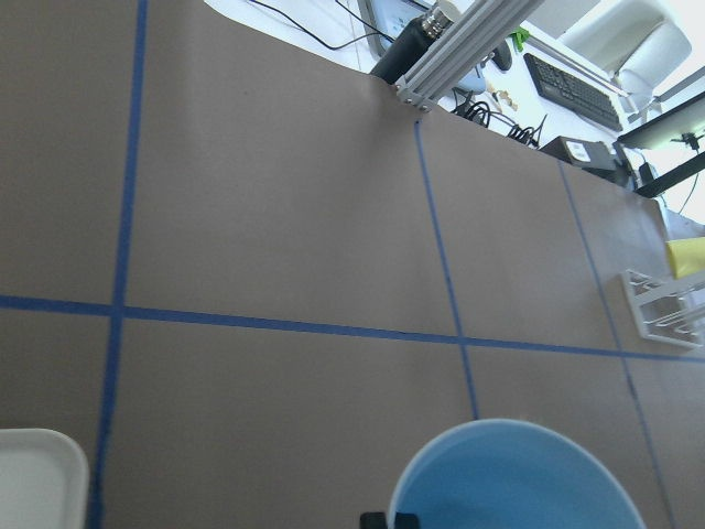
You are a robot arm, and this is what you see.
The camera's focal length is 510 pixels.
[request] Depth-wise, point (57, 449) or point (422, 31): which comes first?
[reply] point (57, 449)
[request] If I drew a straight line from point (57, 449) to point (387, 477), how long would it be? [millimetres] Number only.
[reply] 287
[request] Please determine how far apart point (422, 31) and point (334, 41) are. [millimetres] Number only.
[reply] 212
[request] How far does point (616, 272) lie from the point of view of this shot? [millimetres] Number only.
[reply] 975
